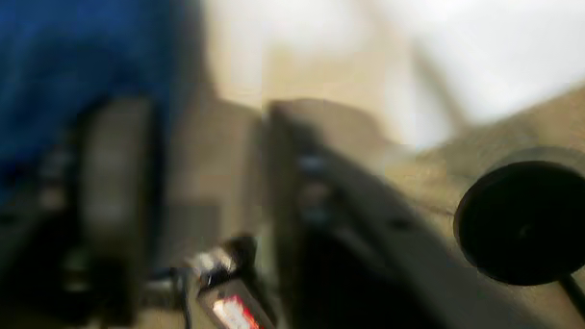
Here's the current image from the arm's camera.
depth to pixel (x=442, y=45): 12.3 cm
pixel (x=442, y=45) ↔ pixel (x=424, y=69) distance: 0.6 cm
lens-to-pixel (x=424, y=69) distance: 12.4 cm
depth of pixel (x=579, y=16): 12.0 cm
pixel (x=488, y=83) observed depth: 12.5 cm
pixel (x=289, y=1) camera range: 11.9 cm
